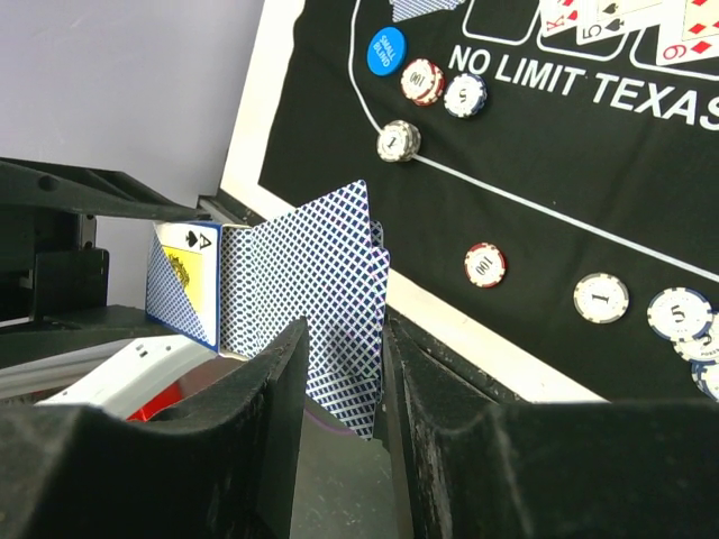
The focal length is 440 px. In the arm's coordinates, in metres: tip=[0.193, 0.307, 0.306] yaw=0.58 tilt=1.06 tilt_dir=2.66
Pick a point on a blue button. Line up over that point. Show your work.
Blue button: at (388, 45)
Going straight down, the gripper lands at: (578, 292)
Error right in the image ≈ -0.187 m
Error up in the image ≈ 0.265 m
Image right, in the arm's axes = (cos(yaw), sin(yaw)) = (cos(0.58), sin(0.58)) = (0.836, 0.548)
Image up, in the arm's axes = (-sin(yaw), cos(yaw)) = (-0.548, 0.836)
Move = error right × image right + error up × image up = -0.187 × (0.836, 0.548) + 0.265 × (-0.548, 0.836) = (-0.302, 0.119) m
Target = tip + move = (0.193, 0.307) + (-0.302, 0.119) = (-0.109, 0.426) m
Distance to move = √((-0.302)² + 0.119²) = 0.325 m
Lined up before moving (within 0.02 m)? 0.325 ≥ 0.02, so no
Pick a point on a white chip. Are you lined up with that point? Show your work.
White chip: at (600, 292)
Going straight down, the gripper lands at: (578, 292)
Error right in the image ≈ 0.017 m
Error up in the image ≈ 0.000 m
Image right, in the arm's axes = (cos(yaw), sin(yaw)) = (cos(0.58), sin(0.58)) = (0.836, 0.548)
Image up, in the arm's axes = (-sin(yaw), cos(yaw)) = (-0.548, 0.836)
Move = error right × image right + error up × image up = 0.017 × (0.836, 0.548) + 0.000 × (-0.548, 0.836) = (0.014, 0.009) m
Target = tip + move = (0.193, 0.307) + (0.014, 0.009) = (0.207, 0.316) m
Distance to move = √(0.014² + 0.009²) = 0.017 m
Lined up (within 0.02 m)? 0.017 < 0.02, so yes
